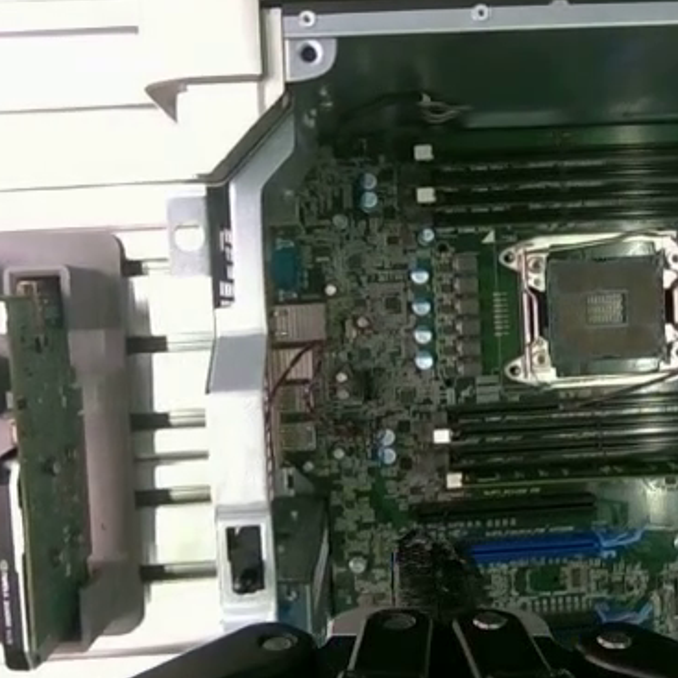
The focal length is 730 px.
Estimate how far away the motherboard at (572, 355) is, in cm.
36.4
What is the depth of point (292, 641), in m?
0.101
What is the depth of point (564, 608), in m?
0.366
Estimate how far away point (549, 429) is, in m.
0.360
